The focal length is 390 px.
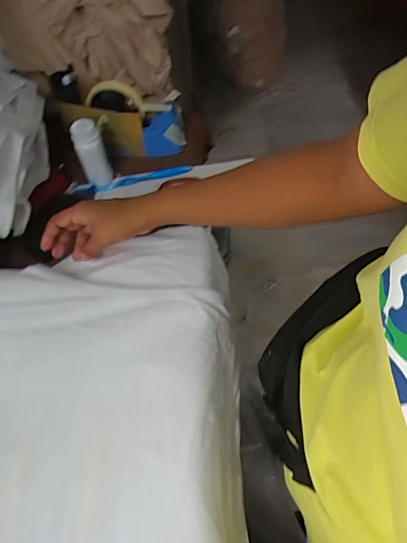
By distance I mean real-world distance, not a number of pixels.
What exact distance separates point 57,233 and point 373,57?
6.454ft

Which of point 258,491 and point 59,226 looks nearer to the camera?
point 59,226

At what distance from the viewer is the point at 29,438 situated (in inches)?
16.96

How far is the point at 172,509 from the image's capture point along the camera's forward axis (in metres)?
0.403

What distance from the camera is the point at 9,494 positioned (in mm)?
403

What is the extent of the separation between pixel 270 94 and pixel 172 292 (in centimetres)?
167.0

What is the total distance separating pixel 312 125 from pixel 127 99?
1.313 metres

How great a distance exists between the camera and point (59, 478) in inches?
16.44

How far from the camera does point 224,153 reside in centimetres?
173.7

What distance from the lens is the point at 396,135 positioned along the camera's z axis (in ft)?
0.922

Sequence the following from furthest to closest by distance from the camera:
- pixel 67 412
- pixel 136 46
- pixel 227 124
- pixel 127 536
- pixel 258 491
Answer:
pixel 227 124 → pixel 258 491 → pixel 136 46 → pixel 67 412 → pixel 127 536

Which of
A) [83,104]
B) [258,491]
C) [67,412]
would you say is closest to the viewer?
[67,412]

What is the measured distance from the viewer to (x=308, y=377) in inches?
13.84

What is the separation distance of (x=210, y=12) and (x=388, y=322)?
1681 millimetres

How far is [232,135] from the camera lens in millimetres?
1731

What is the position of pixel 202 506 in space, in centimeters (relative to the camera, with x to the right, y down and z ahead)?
(-0.1, 23.2, 38.8)

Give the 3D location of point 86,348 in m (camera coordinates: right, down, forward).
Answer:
(-0.138, 0.091, 0.463)

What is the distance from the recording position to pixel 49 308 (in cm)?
46.5

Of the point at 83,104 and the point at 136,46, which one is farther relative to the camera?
the point at 136,46

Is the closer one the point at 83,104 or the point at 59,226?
the point at 59,226

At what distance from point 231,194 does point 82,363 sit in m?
0.259

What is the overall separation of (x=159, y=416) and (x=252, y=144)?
1505mm

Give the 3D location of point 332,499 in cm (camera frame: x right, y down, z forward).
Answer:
(9.5, 16.8, 29.1)
